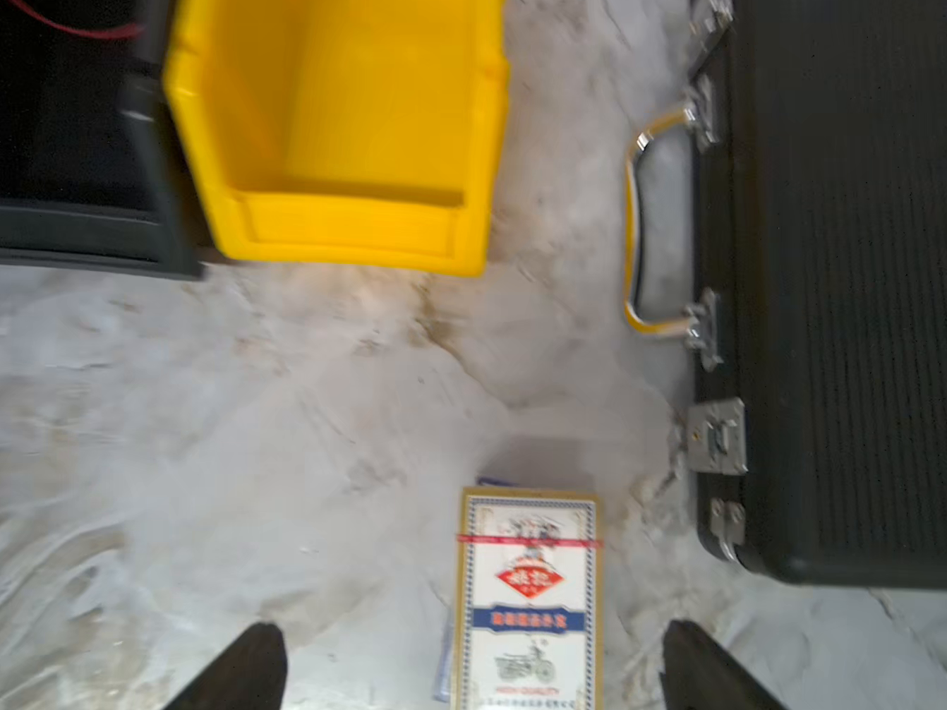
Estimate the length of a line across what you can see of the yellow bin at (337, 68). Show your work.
Real span ≈ 12.3 cm
Opposite edges: (174, 115), (505, 115)
Span in the image = 505 - 174 = 331 px
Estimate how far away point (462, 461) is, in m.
0.23
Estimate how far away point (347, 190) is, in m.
0.25
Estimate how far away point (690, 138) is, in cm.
26.5
